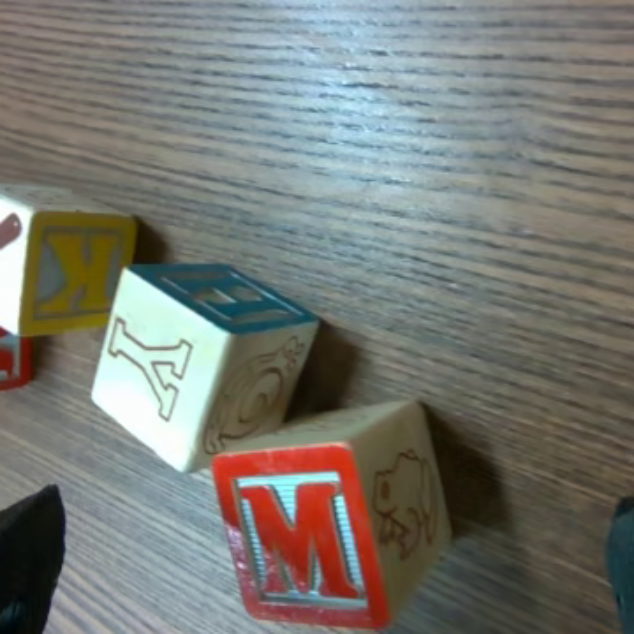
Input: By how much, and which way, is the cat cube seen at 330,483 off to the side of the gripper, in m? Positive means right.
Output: -0.001
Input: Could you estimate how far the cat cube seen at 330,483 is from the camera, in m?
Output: 0.088
